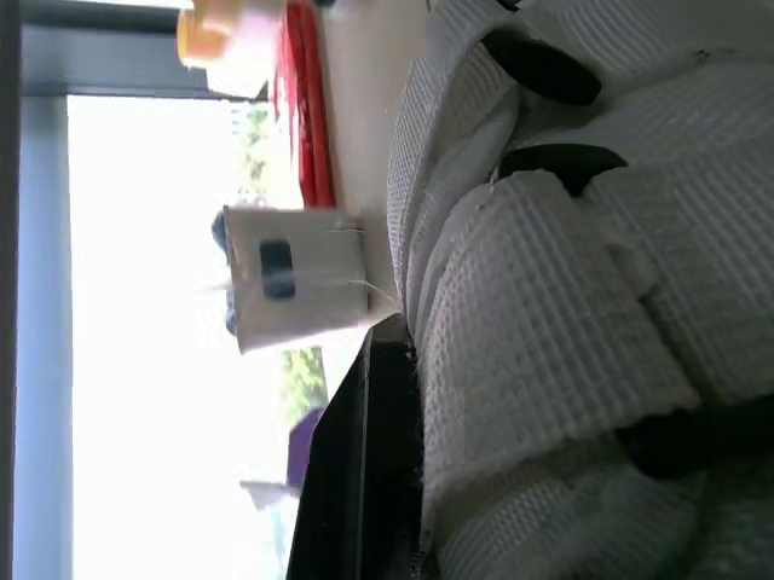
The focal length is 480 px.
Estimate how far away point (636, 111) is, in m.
0.064
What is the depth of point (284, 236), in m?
0.316
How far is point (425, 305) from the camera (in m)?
0.069
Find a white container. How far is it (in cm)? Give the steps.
Location: (296, 260)
Edges: (232, 280), (363, 266)
Apparent span = sqrt((363 - 232)**2 + (280 - 266)**2) = 132 px
Actual span ~ 8.8 cm
Distance from the camera = focal length * actual span / apparent span = 480 * 8.8 / 132 = 32.0 cm
